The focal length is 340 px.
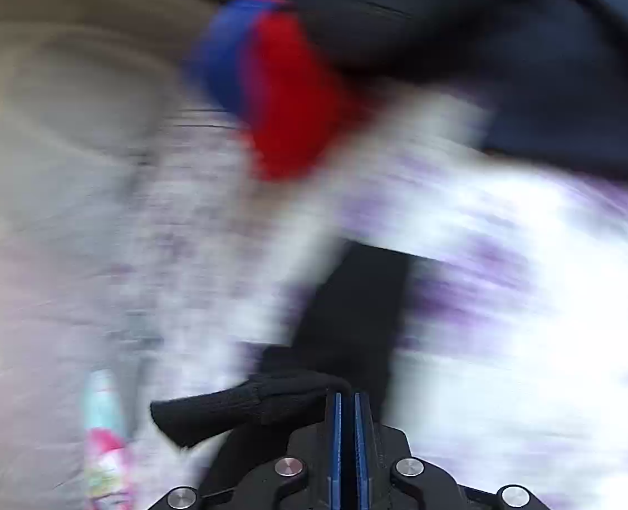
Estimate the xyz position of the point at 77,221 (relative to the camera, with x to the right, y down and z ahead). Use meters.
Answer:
(-0.577, -0.109, 0.690)

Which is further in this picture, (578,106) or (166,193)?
(166,193)

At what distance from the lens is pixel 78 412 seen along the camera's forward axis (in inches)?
32.17

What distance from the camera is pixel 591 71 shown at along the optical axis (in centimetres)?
9.9

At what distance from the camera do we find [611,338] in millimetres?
76

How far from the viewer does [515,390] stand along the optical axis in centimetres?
9.9

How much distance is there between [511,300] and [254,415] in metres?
0.107

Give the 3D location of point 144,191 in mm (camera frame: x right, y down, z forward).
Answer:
(-406, -165, 745)

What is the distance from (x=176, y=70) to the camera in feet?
2.272

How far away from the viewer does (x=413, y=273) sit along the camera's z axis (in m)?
0.165

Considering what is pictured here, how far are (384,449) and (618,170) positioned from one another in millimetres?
133

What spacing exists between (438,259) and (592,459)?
0.370 feet

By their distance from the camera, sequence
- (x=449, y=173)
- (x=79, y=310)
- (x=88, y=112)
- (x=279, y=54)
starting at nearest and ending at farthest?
(x=449, y=173)
(x=279, y=54)
(x=88, y=112)
(x=79, y=310)

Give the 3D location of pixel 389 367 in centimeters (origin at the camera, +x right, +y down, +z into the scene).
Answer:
(3.4, 5.1, 14.8)

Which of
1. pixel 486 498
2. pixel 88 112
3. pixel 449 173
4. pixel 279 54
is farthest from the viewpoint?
pixel 88 112

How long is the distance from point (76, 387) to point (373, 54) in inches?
43.43

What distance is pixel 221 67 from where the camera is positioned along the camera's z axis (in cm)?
22.4

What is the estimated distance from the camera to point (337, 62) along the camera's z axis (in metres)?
0.236

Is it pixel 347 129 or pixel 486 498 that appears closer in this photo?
pixel 486 498

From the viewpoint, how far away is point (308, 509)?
0.189ft

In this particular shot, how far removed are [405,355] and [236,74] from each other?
222 millimetres

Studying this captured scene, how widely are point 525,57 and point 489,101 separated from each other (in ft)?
0.119

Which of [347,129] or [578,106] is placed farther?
[347,129]
